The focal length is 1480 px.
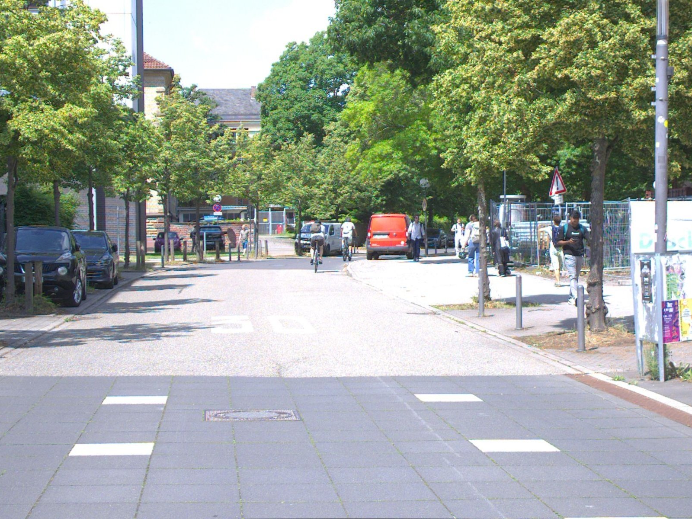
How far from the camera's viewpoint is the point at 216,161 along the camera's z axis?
58.3 meters

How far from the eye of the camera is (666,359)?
14657 mm

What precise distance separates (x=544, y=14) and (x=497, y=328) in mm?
5636

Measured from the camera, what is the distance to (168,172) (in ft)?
168

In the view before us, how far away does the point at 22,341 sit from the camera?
20.1m

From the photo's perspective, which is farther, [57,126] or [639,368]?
[57,126]

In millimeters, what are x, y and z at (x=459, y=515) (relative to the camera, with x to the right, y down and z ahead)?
(622, 1400, 8165)

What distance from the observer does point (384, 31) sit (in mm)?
45586

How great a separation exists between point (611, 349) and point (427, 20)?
28309 mm

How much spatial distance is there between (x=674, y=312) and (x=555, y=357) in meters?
3.41

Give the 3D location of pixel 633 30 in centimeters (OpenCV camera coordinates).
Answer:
(343, -271, 1766)

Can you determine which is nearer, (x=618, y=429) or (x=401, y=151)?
(x=618, y=429)

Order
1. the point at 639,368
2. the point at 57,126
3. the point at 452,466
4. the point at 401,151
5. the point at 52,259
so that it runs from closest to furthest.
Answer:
the point at 452,466 < the point at 639,368 < the point at 57,126 < the point at 52,259 < the point at 401,151

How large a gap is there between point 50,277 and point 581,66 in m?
13.4

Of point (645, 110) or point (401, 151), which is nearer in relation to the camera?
point (645, 110)

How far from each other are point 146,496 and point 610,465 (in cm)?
313

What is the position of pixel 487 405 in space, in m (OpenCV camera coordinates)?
(1.24, 1.28, 13.03)

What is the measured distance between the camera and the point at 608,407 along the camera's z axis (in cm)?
1306

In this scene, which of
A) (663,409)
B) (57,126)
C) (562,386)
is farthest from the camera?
(57,126)

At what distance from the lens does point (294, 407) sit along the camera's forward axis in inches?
510

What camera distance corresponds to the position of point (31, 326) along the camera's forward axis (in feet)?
75.9

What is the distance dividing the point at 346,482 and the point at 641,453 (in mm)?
2523

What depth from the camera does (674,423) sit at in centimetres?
1200
